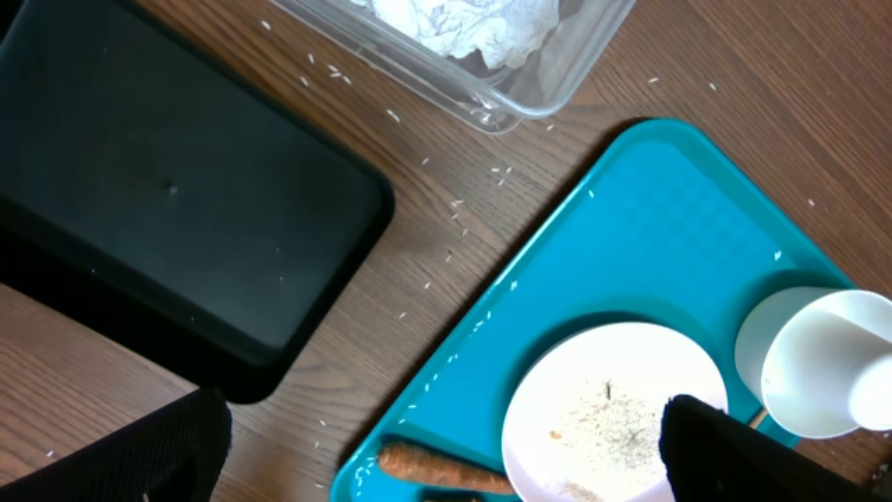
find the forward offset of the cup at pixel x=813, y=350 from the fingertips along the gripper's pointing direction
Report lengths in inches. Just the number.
7.3
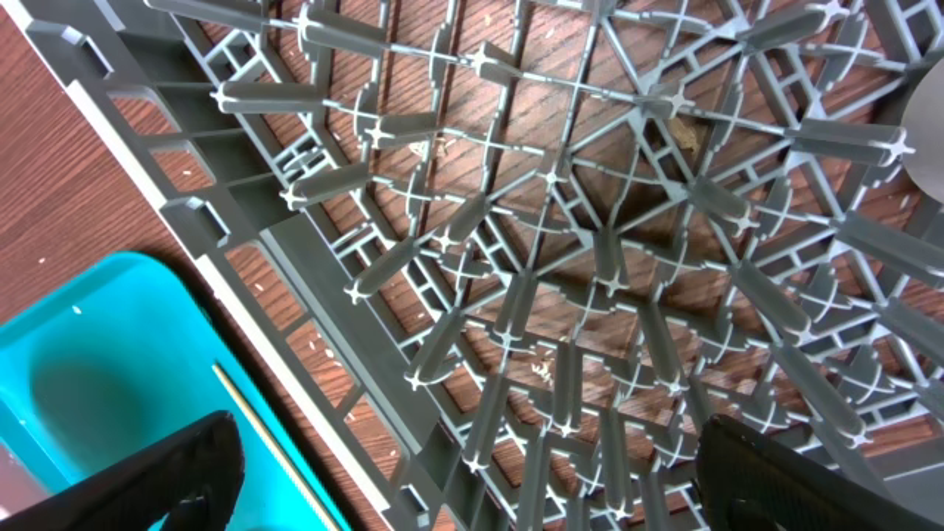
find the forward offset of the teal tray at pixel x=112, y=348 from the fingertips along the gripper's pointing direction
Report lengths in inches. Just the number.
10.3
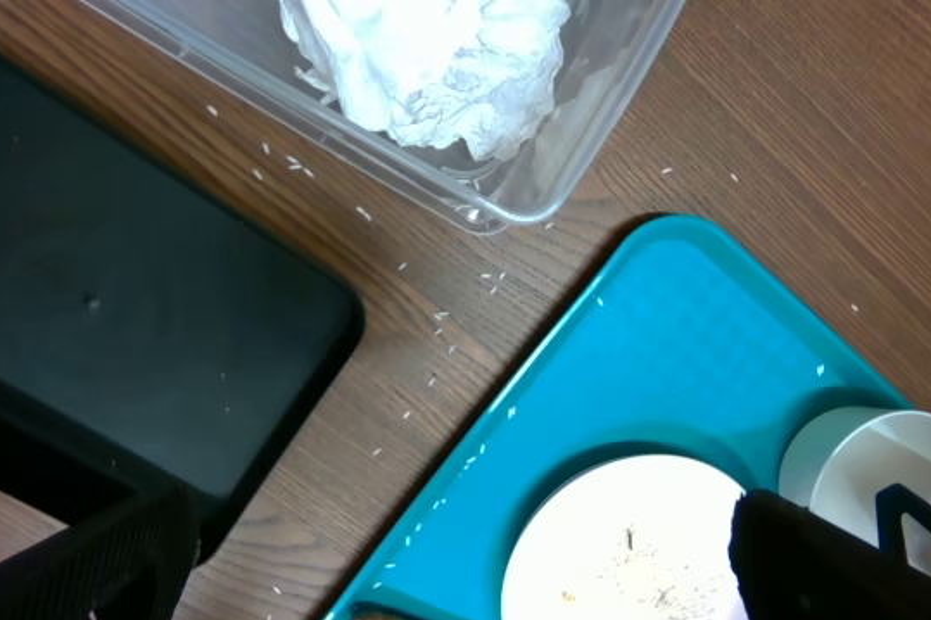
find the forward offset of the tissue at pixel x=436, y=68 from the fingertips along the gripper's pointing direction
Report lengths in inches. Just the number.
9.9
